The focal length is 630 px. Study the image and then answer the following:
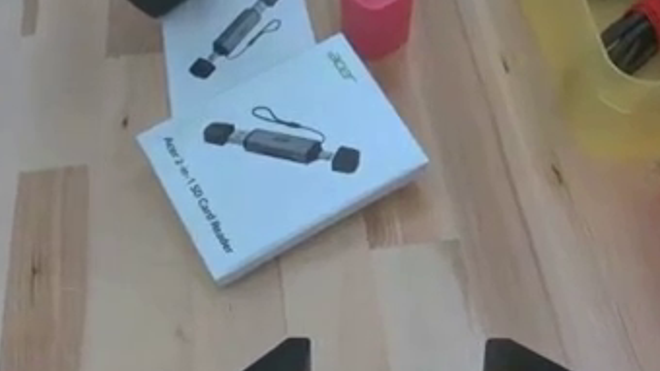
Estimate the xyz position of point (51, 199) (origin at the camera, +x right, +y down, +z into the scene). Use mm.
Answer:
(-144, 7, 330)

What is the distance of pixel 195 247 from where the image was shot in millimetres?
311

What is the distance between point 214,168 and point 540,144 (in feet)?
0.56

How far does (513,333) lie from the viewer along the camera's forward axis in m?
0.28

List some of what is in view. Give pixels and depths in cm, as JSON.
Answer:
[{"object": "boxes", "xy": [280, 152], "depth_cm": 30.6}, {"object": "pink-red cube", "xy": [379, 12], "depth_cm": 34.2}]

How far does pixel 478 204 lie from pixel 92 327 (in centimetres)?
19.6

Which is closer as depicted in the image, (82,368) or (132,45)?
(82,368)

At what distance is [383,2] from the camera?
13.45 inches

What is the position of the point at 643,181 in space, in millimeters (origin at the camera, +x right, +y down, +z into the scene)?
(160, -2, 321)

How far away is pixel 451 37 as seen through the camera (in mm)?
378

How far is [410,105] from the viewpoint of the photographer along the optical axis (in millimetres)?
353

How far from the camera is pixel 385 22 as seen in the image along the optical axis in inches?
13.80

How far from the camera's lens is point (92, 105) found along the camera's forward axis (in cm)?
36.1

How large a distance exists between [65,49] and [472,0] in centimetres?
24.5

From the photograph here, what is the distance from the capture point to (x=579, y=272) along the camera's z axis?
0.30 meters

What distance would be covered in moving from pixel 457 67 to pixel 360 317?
0.16 m

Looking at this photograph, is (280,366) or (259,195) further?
(259,195)

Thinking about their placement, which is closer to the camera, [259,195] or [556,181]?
[259,195]
